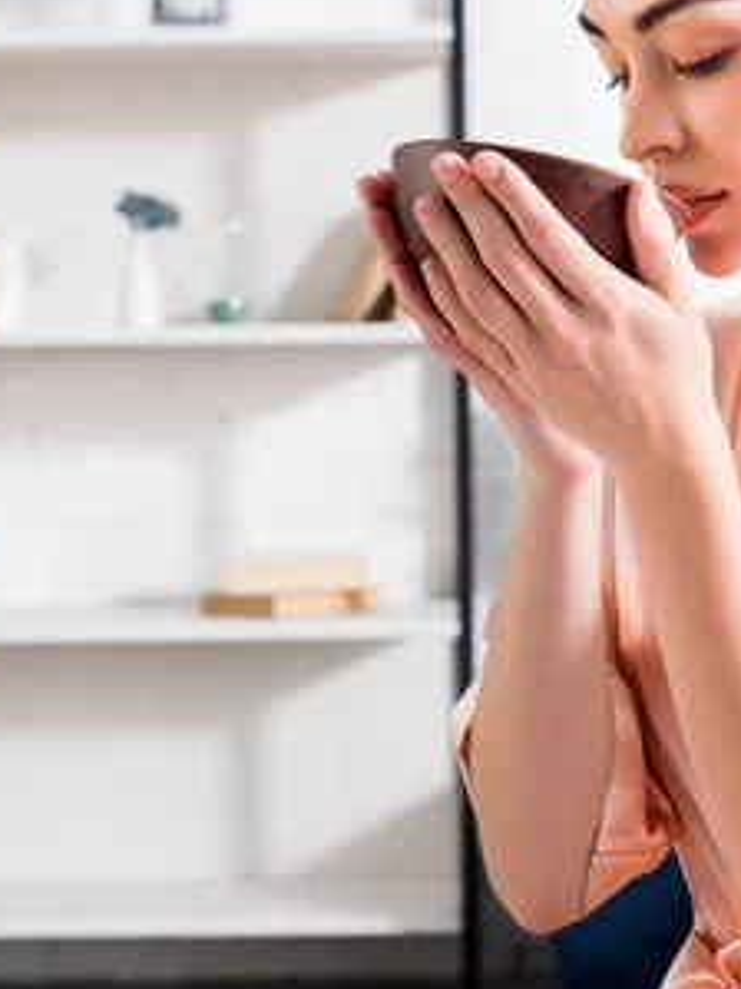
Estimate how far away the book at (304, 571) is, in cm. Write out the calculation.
Edge pixels: (223, 575), (366, 573)
Actual size ≈ 20.1 cm
Size in the image = √((366 − 223)² + (575 − 573)²) = 143 px
Focal length ≈ 2240 px
Depth = focal length × actual size ÷ size in the image = 2240 × 20.1 ÷ 143 = 314.9 cm
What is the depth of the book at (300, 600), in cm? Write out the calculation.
Edge pixels: (202, 607), (375, 600)
Actual size ≈ 24.2 cm
Size in the image = √((375 − 202)² + (607 − 600)²) = 173 px
Depth = focal length × actual size ÷ size in the image = 2240 × 24.2 ÷ 173 = 313.3 cm
